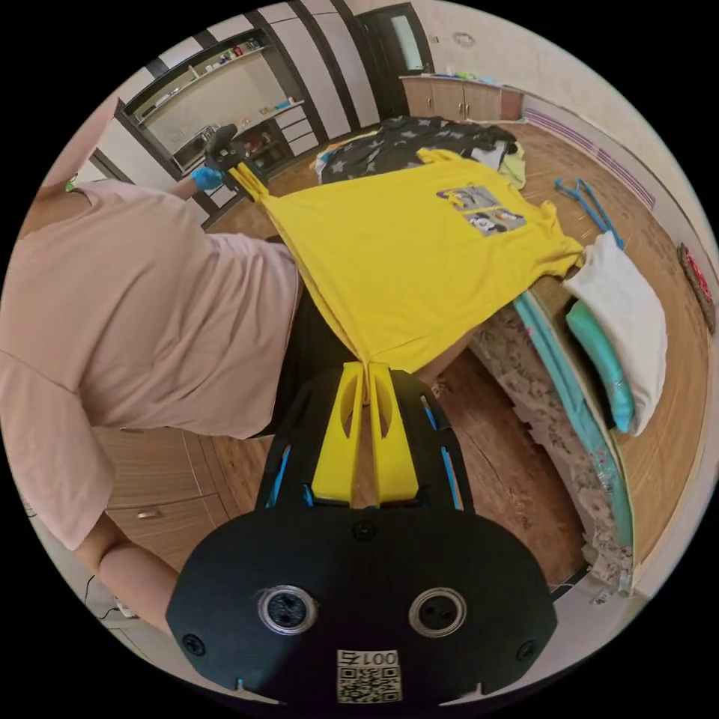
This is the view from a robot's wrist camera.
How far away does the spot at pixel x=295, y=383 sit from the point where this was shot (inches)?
Depth: 12.0 in.
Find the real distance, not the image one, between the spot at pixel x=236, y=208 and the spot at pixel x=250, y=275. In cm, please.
About 299.6 cm, straight-line.
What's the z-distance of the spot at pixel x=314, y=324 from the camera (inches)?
Estimated at 12.0 in.
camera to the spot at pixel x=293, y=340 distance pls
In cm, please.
Maybe 30.0 cm.
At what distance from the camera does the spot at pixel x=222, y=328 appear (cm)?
It's about 22.5 cm away.
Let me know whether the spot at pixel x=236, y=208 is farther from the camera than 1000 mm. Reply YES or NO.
YES
